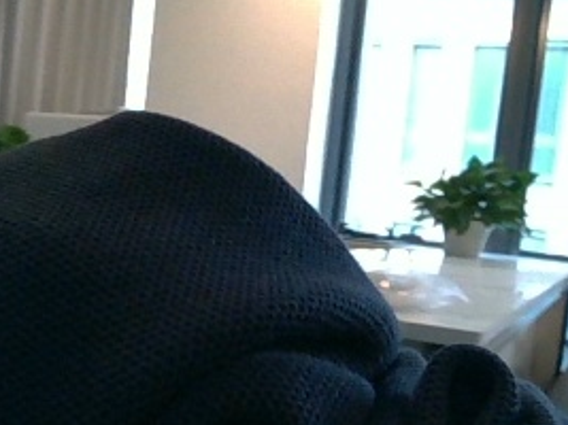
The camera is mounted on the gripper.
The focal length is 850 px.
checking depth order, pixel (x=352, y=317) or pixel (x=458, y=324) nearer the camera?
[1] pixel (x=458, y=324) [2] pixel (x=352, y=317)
[2] pixel (x=352, y=317)
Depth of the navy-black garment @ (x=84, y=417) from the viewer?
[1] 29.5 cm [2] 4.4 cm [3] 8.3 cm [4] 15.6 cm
[3] 8.3 cm
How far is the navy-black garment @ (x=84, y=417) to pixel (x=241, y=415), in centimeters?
1.6 cm
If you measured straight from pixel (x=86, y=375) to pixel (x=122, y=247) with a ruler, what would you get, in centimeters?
1.5 cm
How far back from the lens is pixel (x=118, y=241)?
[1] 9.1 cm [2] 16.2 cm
[1] 9.1 cm
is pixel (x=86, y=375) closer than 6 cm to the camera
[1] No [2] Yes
[1] No
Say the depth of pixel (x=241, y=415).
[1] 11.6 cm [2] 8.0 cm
[2] 8.0 cm
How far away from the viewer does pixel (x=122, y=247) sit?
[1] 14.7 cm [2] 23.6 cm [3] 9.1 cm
[3] 9.1 cm
